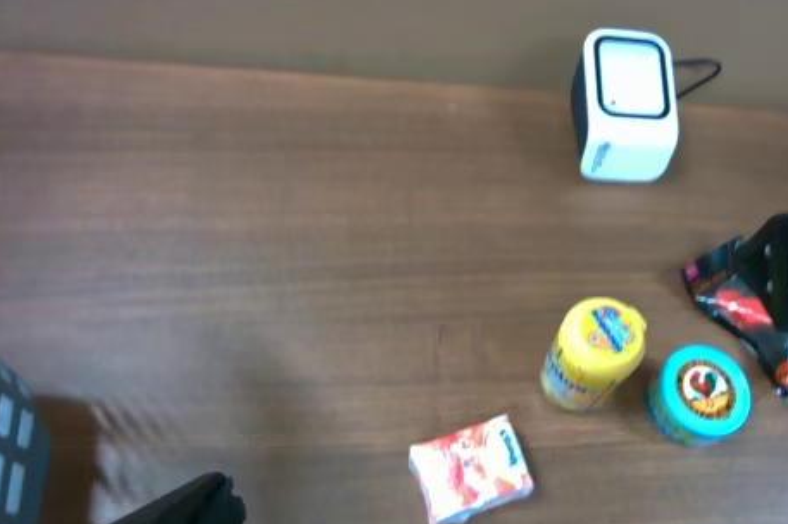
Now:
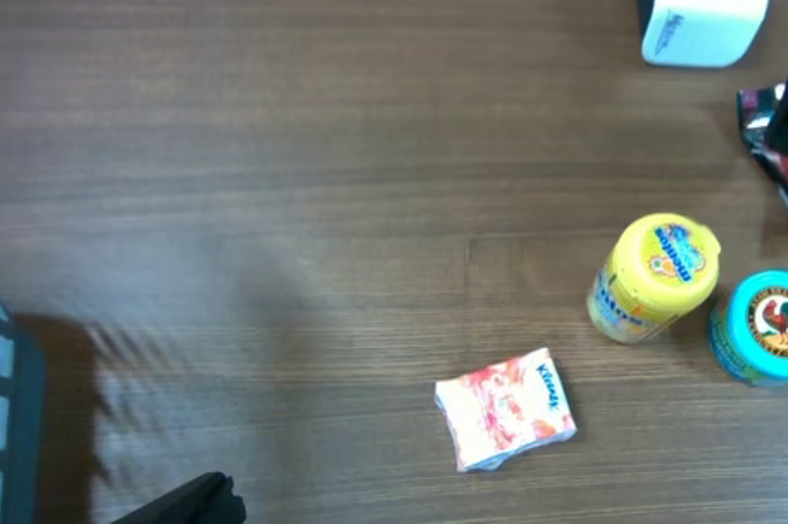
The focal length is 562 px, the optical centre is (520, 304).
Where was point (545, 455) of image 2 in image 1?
[507, 513]
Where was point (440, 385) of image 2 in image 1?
[413, 449]
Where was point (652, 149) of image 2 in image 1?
[593, 248]
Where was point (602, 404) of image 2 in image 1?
[557, 465]
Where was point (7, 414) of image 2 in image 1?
[22, 482]
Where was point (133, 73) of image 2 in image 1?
[148, 187]
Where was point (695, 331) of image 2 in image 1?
[635, 401]
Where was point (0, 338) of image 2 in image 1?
[24, 412]
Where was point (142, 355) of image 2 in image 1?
[141, 430]
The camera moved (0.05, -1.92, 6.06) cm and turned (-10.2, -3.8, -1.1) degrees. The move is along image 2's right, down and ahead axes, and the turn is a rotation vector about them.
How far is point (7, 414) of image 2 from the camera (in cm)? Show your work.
Match in image 1: (22, 482)
Lens distortion: small
Without the rotation = (22, 482) rotated by (10.2, 3.8, 1.1) degrees = (99, 362)
Shift in x = 99 - 7 = 92 px
Pixels from centre = 99 - 520 = -421 px
Depth = (focal length · move right - pixels from centre · move ahead) / shift = (562 · 0.05 - (-421) · 6.06) / 92 = (28.1 - (-2551.26)) / 92 = 2579.36 / 92 = 28.0 cm
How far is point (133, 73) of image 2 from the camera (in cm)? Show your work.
Match in image 1: (148, 187)
Lens distortion: small
Without the rotation = (148, 187) rotated by (10.2, 3.8, 1.1) degrees = (184, 78)
Shift in x = 184 - 133 = 51 px
Pixels from centre = 184 - 520 = -336 px
Depth = (focal length · move right - pixels from centre · move ahead) / shift = (562 · 0.05 - (-336) · 6.06) / 51 = (28.1 - (-2036.16)) / 51 = 2064.26 / 51 = 40.5 cm
